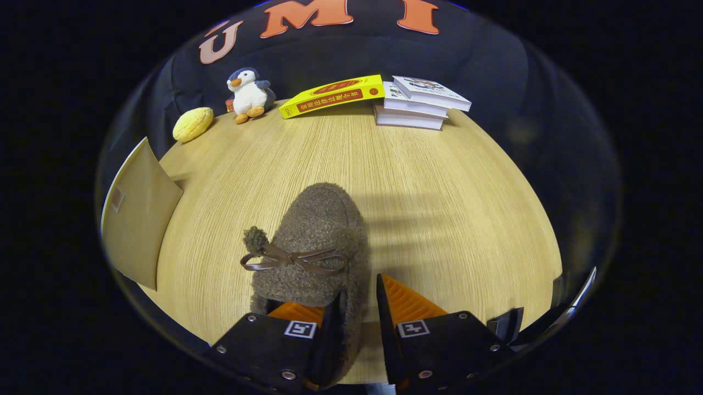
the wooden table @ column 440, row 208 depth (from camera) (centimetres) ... 22.3
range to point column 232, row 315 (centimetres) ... 12.6
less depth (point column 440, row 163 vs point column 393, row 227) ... point column 393, row 227
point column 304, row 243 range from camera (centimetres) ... 12.1
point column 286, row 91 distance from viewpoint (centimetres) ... 54.2
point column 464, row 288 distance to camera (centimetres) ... 15.3
